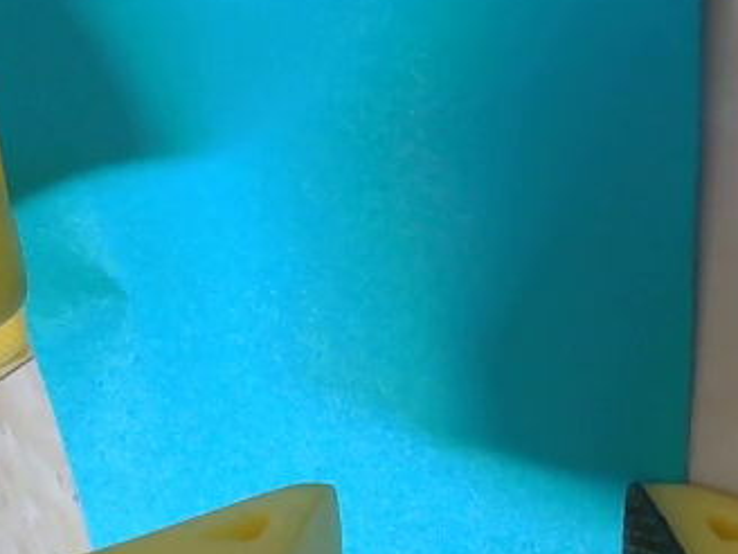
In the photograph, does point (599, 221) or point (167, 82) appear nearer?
point (599, 221)

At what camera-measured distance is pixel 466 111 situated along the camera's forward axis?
0.09 meters

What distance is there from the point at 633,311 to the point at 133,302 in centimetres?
8.2

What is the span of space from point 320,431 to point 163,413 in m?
0.03

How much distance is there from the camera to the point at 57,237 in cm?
13.8

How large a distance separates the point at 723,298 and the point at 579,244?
0.62 inches

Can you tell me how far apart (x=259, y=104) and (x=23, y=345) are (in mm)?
55

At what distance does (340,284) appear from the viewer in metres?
0.12

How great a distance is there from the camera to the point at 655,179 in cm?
8.0

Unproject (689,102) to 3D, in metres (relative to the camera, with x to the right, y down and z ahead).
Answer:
(0.029, -0.016, 0.076)

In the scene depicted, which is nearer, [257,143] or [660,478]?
[660,478]

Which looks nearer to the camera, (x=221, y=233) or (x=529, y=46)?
(x=529, y=46)

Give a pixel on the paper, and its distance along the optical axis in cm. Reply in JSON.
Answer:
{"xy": [376, 48], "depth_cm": 9.8}

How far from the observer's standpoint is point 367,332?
116mm

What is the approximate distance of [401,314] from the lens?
4.35 inches

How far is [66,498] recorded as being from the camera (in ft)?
0.80

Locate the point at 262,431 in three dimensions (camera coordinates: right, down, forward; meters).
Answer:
(-0.016, 0.023, 0.140)

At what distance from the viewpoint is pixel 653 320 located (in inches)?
3.36
